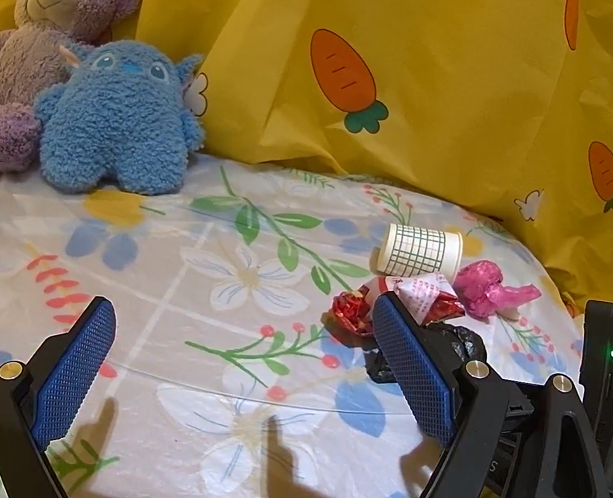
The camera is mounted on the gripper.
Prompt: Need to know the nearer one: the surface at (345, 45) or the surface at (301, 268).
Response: the surface at (301, 268)

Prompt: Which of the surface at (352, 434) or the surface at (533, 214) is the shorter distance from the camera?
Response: the surface at (352, 434)

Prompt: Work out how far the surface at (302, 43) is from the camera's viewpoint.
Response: approximately 0.381 m

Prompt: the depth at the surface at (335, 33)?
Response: approximately 0.393 m

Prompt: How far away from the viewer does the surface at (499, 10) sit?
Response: approximately 0.310 m

